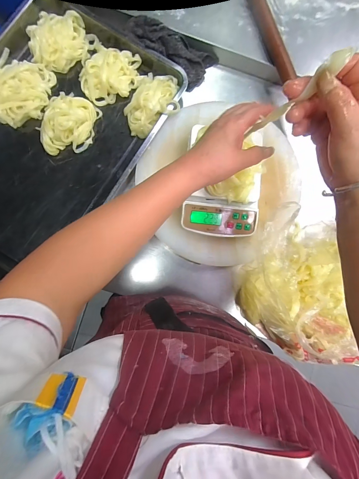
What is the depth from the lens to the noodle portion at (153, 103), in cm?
57.1
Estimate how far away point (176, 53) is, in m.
0.557
